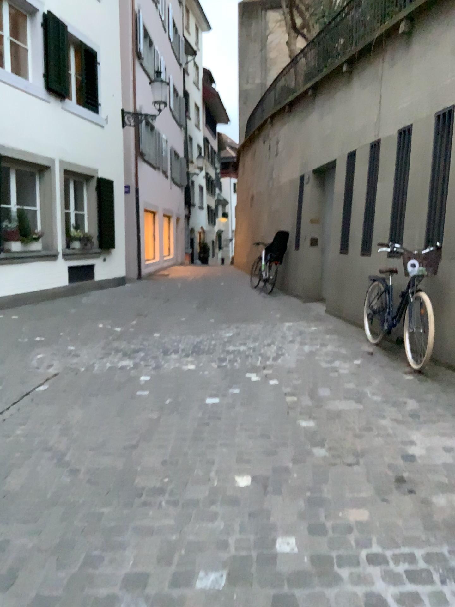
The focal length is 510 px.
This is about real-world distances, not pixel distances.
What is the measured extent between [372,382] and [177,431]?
1942mm

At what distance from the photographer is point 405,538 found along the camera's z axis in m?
2.17

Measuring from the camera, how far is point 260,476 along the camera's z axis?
109 inches

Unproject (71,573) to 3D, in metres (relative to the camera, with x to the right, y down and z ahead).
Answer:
(-0.61, 1.08, 1.98)

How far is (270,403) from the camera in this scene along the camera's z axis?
402 centimetres

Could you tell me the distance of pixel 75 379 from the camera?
15.7 ft

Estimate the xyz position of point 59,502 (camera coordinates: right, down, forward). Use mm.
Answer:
(-836, 1028, 2539)

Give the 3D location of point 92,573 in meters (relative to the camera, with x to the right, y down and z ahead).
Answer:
(-0.52, 1.08, 1.98)

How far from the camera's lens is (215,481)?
2.73 metres

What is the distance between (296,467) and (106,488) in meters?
1.04

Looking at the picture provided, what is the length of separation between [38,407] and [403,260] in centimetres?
353

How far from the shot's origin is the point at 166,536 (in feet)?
7.32

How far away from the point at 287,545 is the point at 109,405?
7.40 feet

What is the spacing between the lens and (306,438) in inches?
129

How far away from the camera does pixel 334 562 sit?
2.02 m

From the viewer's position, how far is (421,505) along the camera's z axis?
2.43 m
